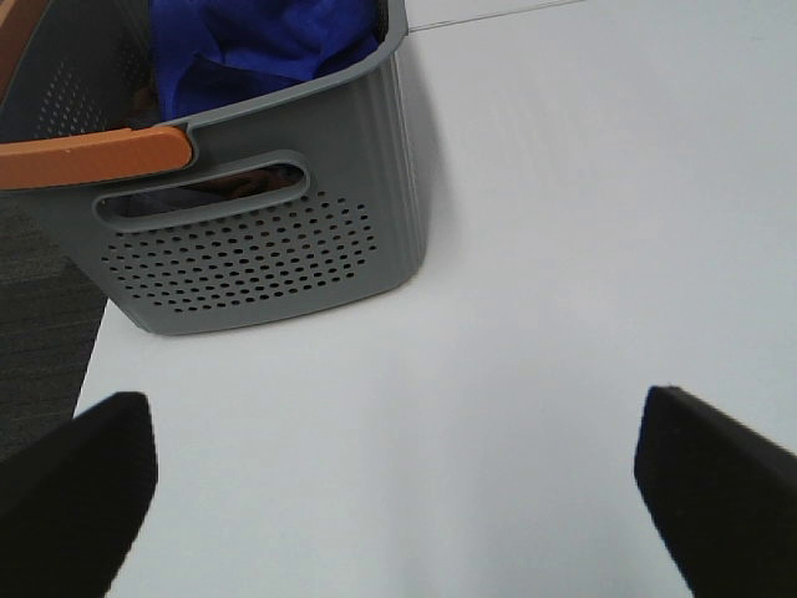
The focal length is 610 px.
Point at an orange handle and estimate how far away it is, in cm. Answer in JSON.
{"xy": [89, 155], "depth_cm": 30.8}
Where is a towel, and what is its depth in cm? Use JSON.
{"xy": [248, 44], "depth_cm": 57.4}
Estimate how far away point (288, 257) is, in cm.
40.0
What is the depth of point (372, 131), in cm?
34.2
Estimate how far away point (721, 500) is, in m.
0.10
